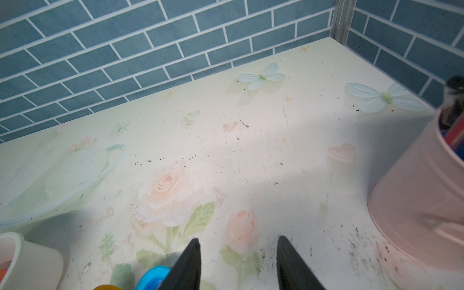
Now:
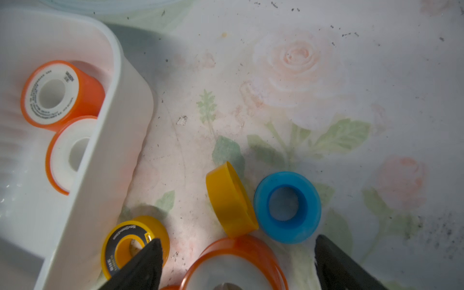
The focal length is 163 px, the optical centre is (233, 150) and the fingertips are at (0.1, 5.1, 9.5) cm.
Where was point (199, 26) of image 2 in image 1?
[104, 193]
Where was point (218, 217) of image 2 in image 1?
out of view
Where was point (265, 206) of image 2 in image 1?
out of view
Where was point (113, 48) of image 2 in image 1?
[17, 245]
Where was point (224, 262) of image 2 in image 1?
out of view
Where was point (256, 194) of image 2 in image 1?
out of view
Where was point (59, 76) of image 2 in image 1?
out of view
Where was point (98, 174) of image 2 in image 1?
out of view
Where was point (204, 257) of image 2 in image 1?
out of view
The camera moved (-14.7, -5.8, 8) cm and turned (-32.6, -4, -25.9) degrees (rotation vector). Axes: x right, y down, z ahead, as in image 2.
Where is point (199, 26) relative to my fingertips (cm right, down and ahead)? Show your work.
In image 1: (104, 193)
Lens distortion: small
With the camera's turn undone = (104, 193) rotated by (32.6, 4, 25.9) degrees = (124, 37)
Disparity in x = 124 - 199 = -75 px
Pixels from centre = 124 - 233 = -109 px
Depth = (focal length * move right - pixels from centre * move ahead) / disparity = (163 * (-14.7) - (-109) * 8) / (-75) = (-2396.1 - (-872)) / (-75) = -1524.1 / (-75) = 20.3 cm
Right of the camera: about -4.3 cm
Down from the camera: about -14.3 cm
Offset = (right, down, depth) - fingertips = (-4.3, -14.3, 20.3) - (0.1, 5.1, 9.5) = (-4.4, -19.4, 10.8) cm
Between the fingers? no
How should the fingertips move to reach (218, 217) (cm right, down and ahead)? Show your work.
In image 1: out of view, so can't triangulate
Estimated depth: about 11.2 cm
Right of the camera: about -1.0 cm
Down from the camera: about 4.3 cm
Offset = (right, down, depth) - fingertips = (-1.0, 4.3, 11.2) - (0.1, 5.1, 9.5) = (-1.1, -0.8, 1.7) cm
Between the fingers? no
